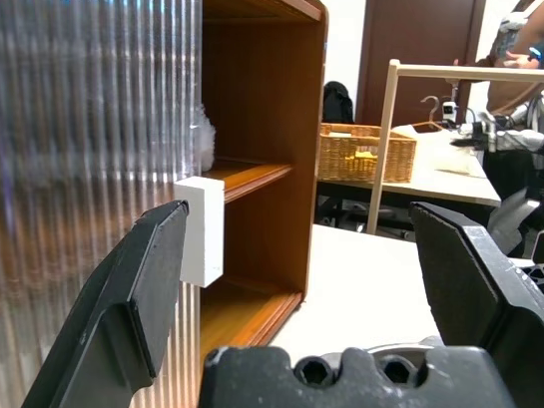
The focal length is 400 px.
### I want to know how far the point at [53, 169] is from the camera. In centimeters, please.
It's roughly 16.3 centimeters from the lens.

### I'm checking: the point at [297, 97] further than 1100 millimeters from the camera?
no

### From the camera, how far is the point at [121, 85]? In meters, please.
0.184 meters from the camera.

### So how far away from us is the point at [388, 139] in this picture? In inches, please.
About 38.2 inches.

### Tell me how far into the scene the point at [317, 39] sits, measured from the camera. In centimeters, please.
About 42.3 centimeters from the camera.

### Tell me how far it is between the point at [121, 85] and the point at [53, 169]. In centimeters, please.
5.1 centimeters or so.

